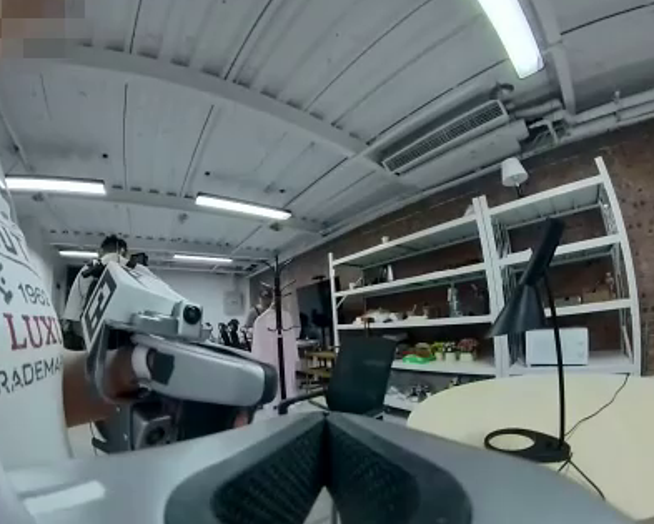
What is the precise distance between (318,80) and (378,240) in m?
2.243

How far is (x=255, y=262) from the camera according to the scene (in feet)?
18.427

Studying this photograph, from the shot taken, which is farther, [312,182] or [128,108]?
[312,182]

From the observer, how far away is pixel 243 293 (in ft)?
19.006

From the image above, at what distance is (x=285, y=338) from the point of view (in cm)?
222.8

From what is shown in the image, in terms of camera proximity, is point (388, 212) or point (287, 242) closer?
point (388, 212)

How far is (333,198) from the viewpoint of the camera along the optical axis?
3693 millimetres

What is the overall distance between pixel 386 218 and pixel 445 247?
1025 mm

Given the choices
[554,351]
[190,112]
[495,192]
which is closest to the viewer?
[554,351]

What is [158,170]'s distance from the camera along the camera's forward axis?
2.590 metres

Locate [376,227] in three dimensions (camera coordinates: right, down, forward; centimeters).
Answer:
(72.2, -51.4, 362.6)

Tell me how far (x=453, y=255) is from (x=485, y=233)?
82.0 cm

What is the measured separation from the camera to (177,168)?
263.4 cm

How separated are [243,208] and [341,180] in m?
1.287

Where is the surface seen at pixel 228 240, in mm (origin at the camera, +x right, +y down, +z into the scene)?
(-2024, -472, 5032)

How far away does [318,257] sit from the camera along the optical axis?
4652mm

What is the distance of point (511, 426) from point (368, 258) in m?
2.565

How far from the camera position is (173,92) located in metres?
1.669

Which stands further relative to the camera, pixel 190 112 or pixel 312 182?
pixel 312 182

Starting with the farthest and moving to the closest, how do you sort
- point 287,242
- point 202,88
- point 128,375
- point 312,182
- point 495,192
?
point 287,242, point 312,182, point 495,192, point 202,88, point 128,375

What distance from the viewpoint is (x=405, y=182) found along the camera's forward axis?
2763 mm

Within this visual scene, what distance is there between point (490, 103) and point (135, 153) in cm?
338.0

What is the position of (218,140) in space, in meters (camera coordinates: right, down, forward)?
(-1.069, -1.232, 2.320)
